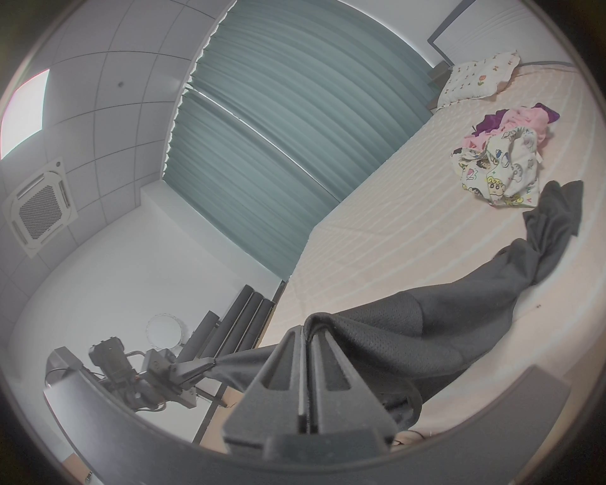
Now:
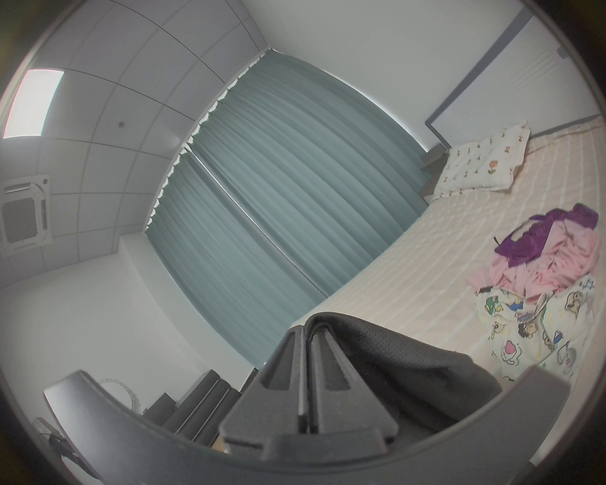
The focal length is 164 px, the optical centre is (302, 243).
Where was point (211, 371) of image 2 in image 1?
[246, 286]
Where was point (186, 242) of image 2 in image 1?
[205, 174]
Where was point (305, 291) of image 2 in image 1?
[323, 200]
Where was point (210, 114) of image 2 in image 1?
[205, 49]
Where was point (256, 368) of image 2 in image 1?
[283, 281]
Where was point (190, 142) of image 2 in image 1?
[190, 81]
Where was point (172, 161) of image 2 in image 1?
[175, 103]
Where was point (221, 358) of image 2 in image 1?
[253, 274]
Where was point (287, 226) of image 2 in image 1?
[301, 141]
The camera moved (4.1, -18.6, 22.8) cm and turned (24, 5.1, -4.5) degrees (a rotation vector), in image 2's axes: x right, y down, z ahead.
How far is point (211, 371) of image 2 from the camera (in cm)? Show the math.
Match in image 1: (246, 286)
Lens distortion: too large to triangulate
Estimated depth ~ 159.7 cm
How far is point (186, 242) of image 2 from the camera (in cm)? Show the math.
Match in image 1: (205, 174)
Lens distortion: too large to triangulate
Estimated depth ~ 191.7 cm
